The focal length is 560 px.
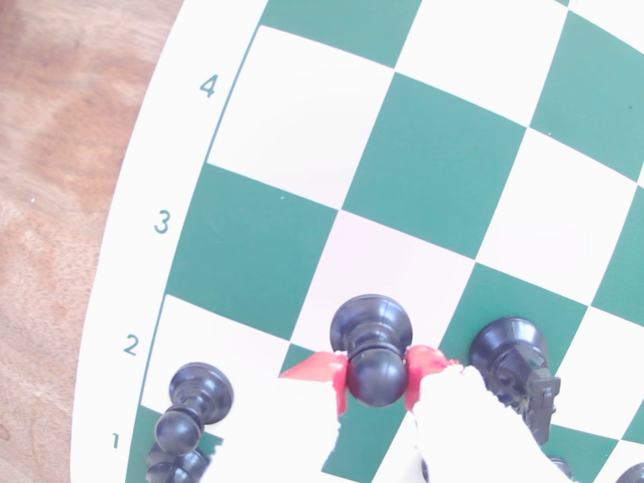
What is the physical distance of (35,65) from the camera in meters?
0.14

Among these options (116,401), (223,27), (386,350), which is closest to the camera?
(386,350)

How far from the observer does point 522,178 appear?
132 mm

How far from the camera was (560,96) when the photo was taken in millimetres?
127

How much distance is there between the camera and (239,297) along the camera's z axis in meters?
0.14

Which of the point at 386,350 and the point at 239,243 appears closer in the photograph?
the point at 386,350

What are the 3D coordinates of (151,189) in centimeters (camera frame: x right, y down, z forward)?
(-4.5, -1.4, 13.8)

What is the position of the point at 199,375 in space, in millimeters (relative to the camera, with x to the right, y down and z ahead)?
(-33, 36, 142)

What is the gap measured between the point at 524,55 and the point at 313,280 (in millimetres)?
80

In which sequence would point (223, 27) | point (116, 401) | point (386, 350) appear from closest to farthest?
point (386, 350)
point (223, 27)
point (116, 401)

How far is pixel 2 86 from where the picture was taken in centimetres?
13.7

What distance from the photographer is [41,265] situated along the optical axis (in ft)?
0.48

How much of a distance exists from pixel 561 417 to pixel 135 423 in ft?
0.42

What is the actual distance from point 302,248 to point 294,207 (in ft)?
0.03

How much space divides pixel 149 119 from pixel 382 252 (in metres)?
0.07

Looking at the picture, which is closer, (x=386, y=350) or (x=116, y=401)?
(x=386, y=350)

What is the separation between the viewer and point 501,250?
0.444 feet

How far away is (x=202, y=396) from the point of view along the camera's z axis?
13.7 cm

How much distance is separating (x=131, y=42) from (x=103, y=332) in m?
0.08

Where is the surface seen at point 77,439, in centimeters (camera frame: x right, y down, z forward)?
(-8.3, 6.5, 15.4)

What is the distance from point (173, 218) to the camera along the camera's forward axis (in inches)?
5.46

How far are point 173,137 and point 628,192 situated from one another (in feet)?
0.40
